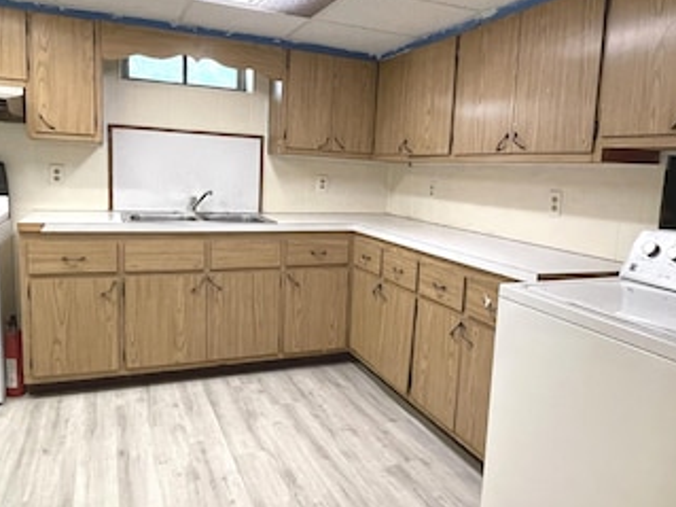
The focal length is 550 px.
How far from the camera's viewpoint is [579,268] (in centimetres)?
225

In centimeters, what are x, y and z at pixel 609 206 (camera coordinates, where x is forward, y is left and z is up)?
(240, -122, 21)

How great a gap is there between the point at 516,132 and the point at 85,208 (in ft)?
8.55

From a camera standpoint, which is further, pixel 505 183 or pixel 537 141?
pixel 505 183

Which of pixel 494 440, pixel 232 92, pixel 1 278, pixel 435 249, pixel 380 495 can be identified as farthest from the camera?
pixel 232 92

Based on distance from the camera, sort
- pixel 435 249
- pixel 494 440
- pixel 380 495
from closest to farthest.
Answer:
pixel 494 440 → pixel 380 495 → pixel 435 249

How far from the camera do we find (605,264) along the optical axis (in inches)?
91.3

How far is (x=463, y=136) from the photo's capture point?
2.95m

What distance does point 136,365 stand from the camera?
123 inches

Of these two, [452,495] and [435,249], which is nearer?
[452,495]

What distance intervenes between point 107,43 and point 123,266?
4.18ft

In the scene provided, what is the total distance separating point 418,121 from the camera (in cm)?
337

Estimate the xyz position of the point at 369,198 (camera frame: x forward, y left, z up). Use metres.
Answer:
(4.26, -0.26, 0.43)

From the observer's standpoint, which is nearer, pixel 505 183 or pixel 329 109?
pixel 505 183

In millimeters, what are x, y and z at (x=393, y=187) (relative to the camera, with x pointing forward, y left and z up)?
(4252, -444, 509)

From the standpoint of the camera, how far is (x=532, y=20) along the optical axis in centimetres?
245

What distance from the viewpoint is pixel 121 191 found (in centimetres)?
356

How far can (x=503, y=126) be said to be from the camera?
263 centimetres

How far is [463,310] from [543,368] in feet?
2.68

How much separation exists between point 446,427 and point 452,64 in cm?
194

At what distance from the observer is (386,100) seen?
374 centimetres

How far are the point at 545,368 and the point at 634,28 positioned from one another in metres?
1.29

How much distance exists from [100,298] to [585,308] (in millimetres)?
2481
